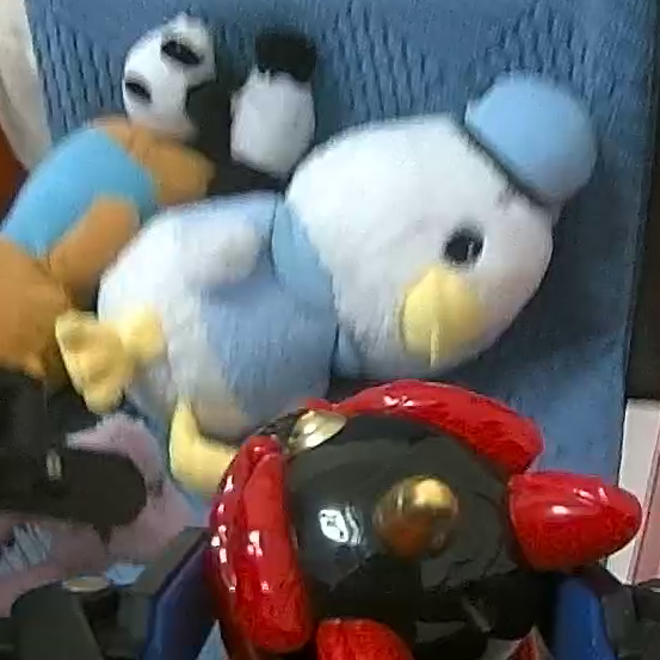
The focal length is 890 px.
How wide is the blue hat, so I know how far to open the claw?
0.060 meters.
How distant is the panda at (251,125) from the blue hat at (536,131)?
0.147 meters.
